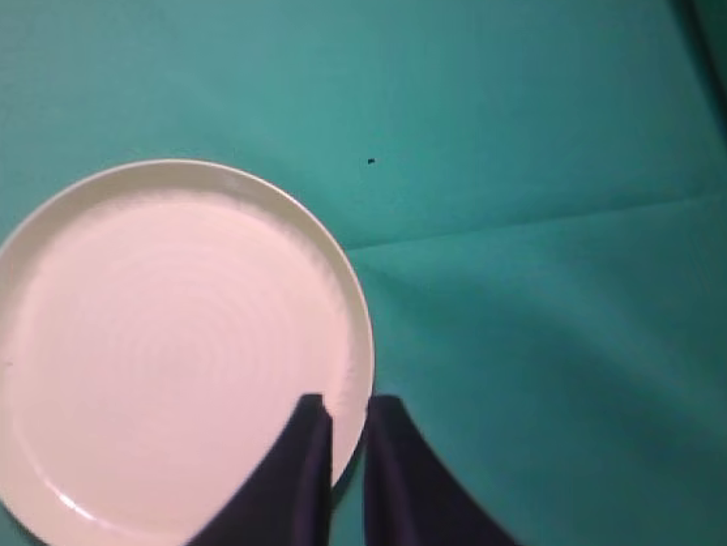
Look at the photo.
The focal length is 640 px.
Depth of the spot at [675, 43] from the viewer? (Unit: mm) Digits only.
Answer: 339
What's the z-distance of the spot at [202, 277] from the camera? (Unit: mm) Digits only.
Answer: 319
If I drew a straight line from the spot at [474, 169] to the plate located at [153, 353], how long would it be? (Unit: mm) Digits only.
Answer: 186
